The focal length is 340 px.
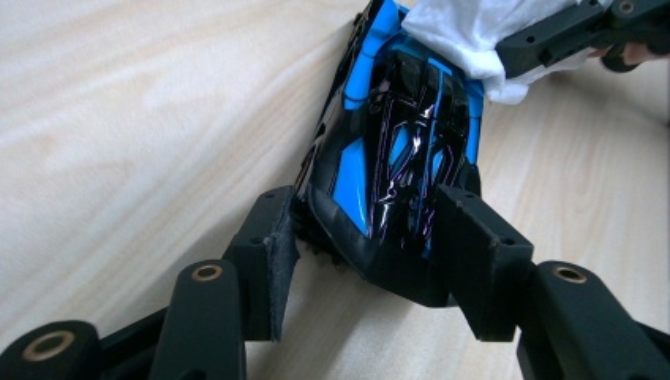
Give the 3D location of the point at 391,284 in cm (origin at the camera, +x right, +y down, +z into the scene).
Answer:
(1.4, 2.3, 8.5)

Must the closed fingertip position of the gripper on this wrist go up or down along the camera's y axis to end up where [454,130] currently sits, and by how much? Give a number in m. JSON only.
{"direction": "up", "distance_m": 0.026}

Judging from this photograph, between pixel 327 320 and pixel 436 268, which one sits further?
pixel 327 320

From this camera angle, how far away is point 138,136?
0.370 feet

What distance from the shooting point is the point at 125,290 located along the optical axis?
94mm

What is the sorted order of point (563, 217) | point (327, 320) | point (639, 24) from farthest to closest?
1. point (563, 217)
2. point (639, 24)
3. point (327, 320)

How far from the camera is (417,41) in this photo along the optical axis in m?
0.129

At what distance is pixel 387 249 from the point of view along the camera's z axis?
0.087m

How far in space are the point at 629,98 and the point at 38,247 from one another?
1.238ft

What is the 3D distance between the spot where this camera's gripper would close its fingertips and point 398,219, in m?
0.022

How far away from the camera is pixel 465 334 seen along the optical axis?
0.422 ft

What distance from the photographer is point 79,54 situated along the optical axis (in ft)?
0.383

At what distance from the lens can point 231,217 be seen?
0.373ft

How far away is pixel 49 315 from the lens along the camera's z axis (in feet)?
0.283

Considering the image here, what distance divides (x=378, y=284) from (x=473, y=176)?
0.051 meters

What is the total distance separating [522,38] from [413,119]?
74 millimetres

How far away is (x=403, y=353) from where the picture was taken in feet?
0.383

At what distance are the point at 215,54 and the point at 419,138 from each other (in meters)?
0.091

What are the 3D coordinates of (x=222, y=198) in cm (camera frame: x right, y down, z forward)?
(-3.7, 0.3, 11.5)

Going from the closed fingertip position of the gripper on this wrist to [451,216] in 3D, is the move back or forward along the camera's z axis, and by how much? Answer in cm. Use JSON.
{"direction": "back", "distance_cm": 2.7}

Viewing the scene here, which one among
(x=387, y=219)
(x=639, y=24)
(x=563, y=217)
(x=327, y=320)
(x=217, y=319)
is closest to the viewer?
(x=217, y=319)

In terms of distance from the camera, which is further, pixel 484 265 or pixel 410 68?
pixel 410 68

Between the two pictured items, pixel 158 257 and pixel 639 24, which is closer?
pixel 158 257

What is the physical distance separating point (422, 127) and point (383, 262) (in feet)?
0.145

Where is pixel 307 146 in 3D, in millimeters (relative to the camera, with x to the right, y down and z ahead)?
(-10, -17, 137)

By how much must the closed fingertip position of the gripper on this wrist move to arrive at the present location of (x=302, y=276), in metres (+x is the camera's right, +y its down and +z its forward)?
(-0.021, 0.022, 0.002)
